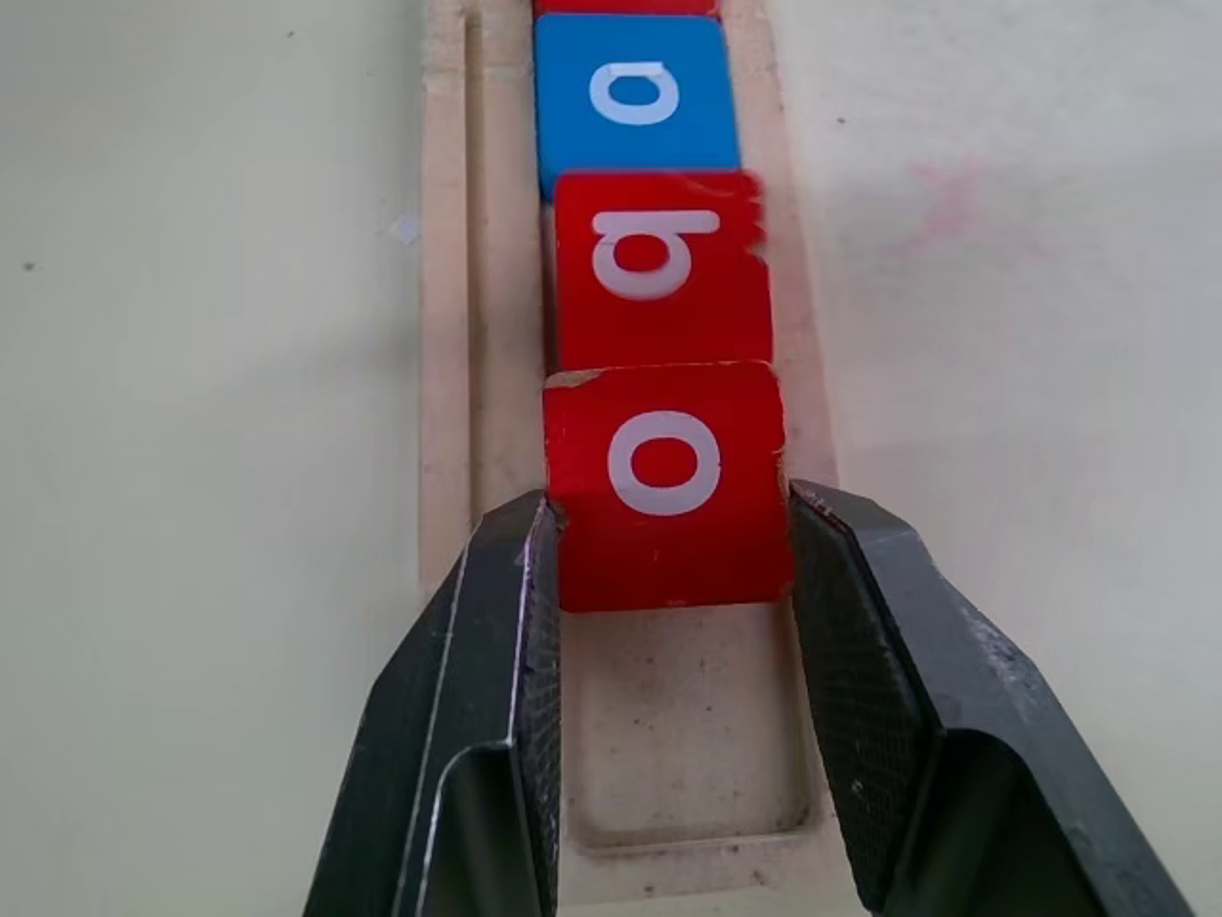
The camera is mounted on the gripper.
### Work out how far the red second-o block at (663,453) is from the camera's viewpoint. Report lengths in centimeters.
The red second-o block at (663,453) sits about 9.6 centimeters away.

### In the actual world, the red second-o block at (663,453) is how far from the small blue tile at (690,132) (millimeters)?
The distance is about 54 millimeters.

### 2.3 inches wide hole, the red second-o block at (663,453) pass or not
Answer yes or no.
Yes

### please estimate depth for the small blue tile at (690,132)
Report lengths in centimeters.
It's 11.6 centimeters away.

